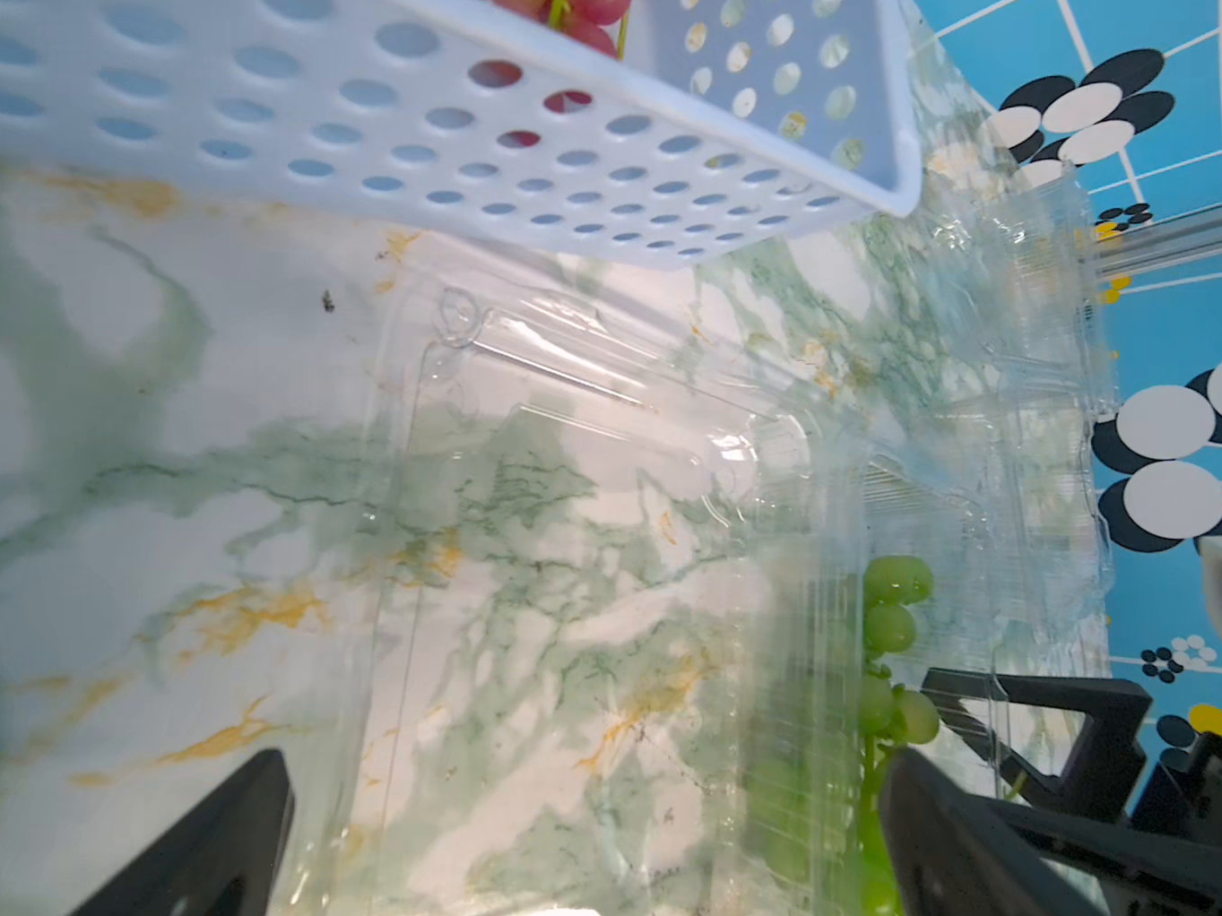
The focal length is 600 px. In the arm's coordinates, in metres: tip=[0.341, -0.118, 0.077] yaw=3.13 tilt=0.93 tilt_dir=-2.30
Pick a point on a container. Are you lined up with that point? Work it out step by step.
Container: at (309, 71)
Going straight down, the gripper lands at: (391, 706)
Offset right in the picture ≈ -0.045 m
Offset up in the picture ≈ 0.099 m
Picture right, in the arm's axes = (cos(yaw), sin(yaw)) = (cos(3.13), sin(3.13)) = (-1.000, 0.012)
Picture up, in the arm's axes = (-sin(yaw), cos(yaw)) = (-0.012, -1.000)
Move = offset right * picture right + offset up * picture up = -0.045 * (-1.000, 0.012) + 0.099 * (-0.012, -1.000) = (0.044, -0.100) m
Target = tip + move = (0.341, -0.118) + (0.044, -0.100) = (0.385, -0.218) m
Length of the move = sqrt(0.044^2 + (-0.100)^2) = 0.109 m
Lined up (within 0.02 m)? 0.109 >= 0.02, so no
